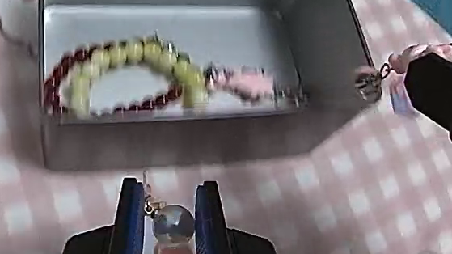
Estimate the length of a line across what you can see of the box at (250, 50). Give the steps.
Real span ≈ 16.3 cm
Edge pixels: (40, 47), (368, 52)
Span in pixels = √((368 - 40)² + (52 - 47)²) = 328 px
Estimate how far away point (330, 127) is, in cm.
21.8
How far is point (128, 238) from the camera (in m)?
0.09
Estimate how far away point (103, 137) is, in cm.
18.7
